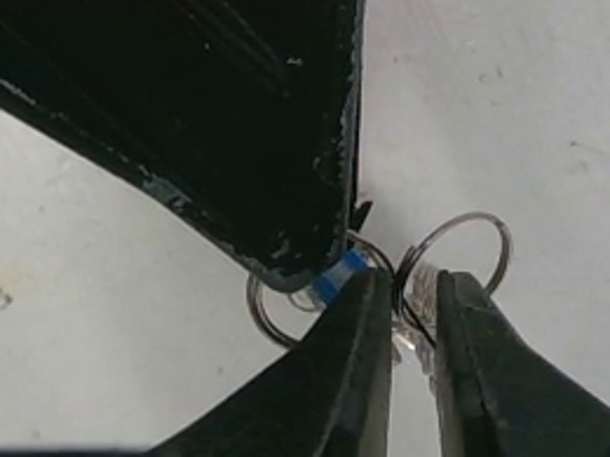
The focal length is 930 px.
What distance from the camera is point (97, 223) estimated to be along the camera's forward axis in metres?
0.294

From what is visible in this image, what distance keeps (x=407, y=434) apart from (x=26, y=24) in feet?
0.757

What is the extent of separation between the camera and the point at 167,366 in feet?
1.005

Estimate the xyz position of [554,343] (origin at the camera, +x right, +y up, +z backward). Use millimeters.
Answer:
(84, -39, -305)

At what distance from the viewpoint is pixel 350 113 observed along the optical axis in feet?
0.424

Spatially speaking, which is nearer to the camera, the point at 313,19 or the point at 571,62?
the point at 313,19

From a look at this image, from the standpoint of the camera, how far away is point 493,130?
0.287 metres

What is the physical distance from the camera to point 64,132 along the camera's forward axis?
124mm

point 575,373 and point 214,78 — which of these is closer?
point 214,78

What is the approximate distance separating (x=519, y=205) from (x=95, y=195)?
0.132m

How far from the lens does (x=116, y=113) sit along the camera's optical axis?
125 mm

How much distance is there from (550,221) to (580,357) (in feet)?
0.162

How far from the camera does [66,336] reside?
0.996ft

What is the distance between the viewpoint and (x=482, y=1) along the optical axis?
0.907 ft

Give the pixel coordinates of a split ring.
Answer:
(463, 242)

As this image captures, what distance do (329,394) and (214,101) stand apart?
0.049 m

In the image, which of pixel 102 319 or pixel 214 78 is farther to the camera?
pixel 102 319

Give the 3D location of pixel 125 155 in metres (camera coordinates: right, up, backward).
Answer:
(-0.024, 0.010, -0.128)
